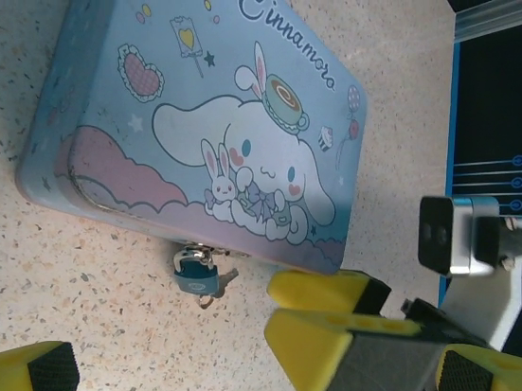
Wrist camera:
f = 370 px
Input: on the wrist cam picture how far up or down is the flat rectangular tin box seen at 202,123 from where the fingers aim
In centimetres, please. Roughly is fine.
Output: up: 4 centimeters
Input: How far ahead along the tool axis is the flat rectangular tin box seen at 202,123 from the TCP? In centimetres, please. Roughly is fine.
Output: 9 centimeters
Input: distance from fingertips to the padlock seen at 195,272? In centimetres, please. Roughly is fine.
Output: 13 centimeters
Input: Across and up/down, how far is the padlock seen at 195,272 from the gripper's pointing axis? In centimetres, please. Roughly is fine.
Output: left: 3 centimeters / down: 5 centimeters
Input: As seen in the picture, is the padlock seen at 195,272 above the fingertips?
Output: yes
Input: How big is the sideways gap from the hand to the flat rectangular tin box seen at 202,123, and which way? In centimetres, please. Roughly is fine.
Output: left: 2 centimeters
